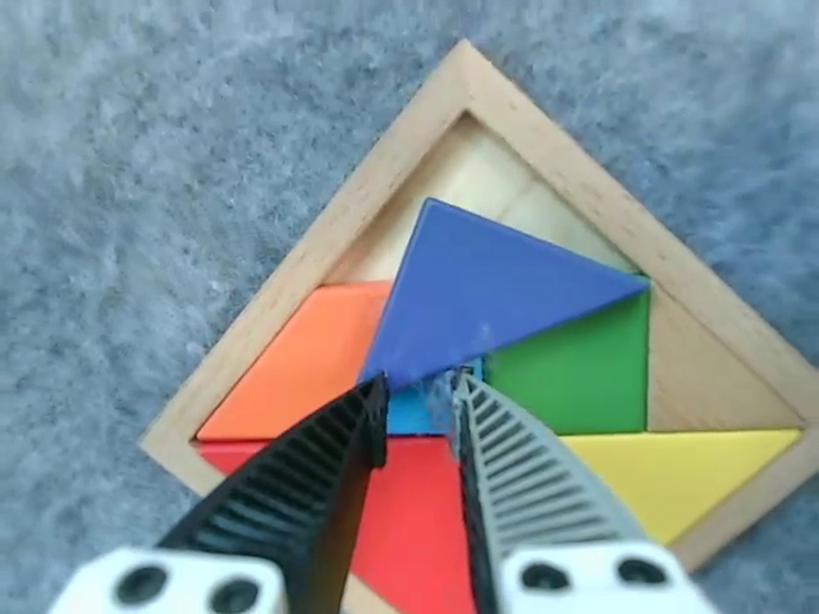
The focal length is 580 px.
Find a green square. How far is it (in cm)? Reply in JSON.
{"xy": [579, 374], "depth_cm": 12.7}
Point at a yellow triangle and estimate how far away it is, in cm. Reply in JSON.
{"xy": [669, 476], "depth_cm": 13.1}
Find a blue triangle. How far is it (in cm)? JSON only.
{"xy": [479, 287], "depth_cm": 11.2}
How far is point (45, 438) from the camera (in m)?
0.152
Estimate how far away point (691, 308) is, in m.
0.124
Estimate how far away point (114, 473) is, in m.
0.153
